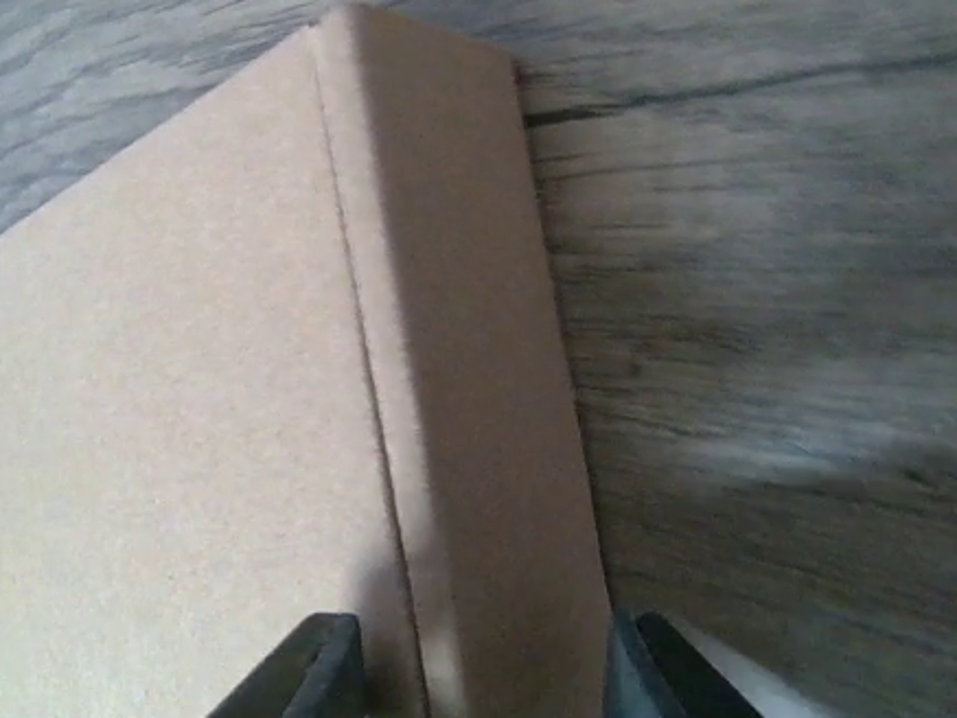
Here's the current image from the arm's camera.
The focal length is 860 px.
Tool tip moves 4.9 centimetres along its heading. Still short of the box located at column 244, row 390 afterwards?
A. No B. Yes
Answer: A
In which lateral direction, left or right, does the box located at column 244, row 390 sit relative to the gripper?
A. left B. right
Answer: A
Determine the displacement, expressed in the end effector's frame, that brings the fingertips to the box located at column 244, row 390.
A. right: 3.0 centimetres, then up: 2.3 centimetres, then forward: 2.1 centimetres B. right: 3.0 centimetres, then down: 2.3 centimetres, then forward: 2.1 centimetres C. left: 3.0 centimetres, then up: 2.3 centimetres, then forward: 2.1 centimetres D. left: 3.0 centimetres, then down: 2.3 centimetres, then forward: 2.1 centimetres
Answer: C
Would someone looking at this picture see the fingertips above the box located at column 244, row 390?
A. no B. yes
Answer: A
